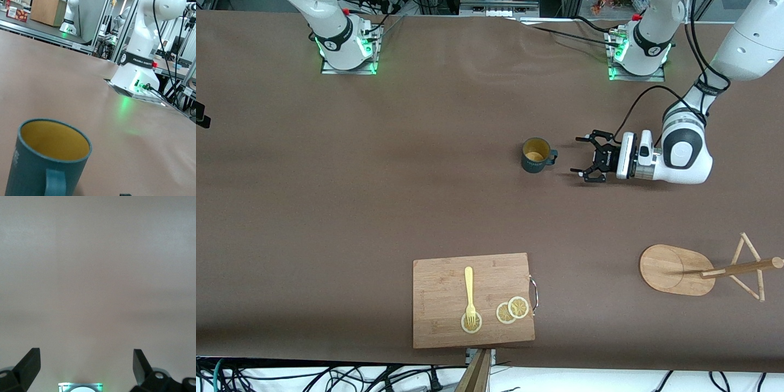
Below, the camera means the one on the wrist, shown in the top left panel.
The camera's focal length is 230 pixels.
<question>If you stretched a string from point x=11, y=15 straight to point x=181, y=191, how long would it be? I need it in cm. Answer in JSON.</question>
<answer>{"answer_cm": 245.5}</answer>
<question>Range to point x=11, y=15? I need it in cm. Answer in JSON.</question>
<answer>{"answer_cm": 235.7}</answer>
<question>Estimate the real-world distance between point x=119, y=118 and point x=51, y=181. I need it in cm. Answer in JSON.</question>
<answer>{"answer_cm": 45.6}</answer>
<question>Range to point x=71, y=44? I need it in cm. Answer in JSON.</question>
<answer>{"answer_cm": 209.9}</answer>
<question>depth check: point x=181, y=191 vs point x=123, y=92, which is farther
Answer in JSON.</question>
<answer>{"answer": "point x=123, y=92"}</answer>
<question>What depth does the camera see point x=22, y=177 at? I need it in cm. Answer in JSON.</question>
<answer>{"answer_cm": 20.7}</answer>
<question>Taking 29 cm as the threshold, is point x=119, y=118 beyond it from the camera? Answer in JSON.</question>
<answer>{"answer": true}</answer>
